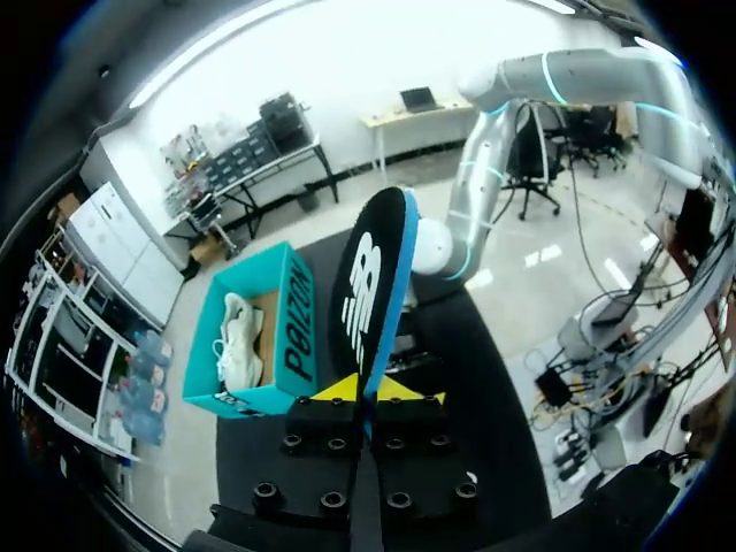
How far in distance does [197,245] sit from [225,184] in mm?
927

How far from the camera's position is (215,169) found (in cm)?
209.1

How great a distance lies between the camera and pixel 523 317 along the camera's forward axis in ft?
3.886

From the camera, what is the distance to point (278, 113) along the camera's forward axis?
183.7 cm

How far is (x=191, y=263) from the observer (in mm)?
2774

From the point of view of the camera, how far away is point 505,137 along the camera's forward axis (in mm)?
368

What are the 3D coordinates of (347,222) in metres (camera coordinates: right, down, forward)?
(-0.203, -0.580, 2.307)

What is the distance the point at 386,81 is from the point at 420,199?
1505 mm

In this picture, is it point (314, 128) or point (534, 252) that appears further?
point (314, 128)

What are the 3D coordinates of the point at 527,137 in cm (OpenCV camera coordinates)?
(110.0, -100.6, 119.6)

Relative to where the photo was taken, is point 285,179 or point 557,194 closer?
point 557,194

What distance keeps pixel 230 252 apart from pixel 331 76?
2371mm

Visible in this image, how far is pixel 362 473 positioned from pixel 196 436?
177.2 cm

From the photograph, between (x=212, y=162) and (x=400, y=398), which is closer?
(x=400, y=398)

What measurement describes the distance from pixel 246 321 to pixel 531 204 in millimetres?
2277

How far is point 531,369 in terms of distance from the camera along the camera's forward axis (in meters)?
0.907

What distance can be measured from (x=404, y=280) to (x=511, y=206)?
7.230ft

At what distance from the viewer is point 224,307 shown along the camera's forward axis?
25.65 inches

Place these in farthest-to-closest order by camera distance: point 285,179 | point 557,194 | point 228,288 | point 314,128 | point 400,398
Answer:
point 285,179 → point 314,128 → point 557,194 → point 228,288 → point 400,398

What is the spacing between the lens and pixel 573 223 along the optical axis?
147.1 centimetres

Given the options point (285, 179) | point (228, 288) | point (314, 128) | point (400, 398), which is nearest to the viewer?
point (400, 398)

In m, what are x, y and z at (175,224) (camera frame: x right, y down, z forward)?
(-2.505, -0.744, 2.348)

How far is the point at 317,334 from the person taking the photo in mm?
591
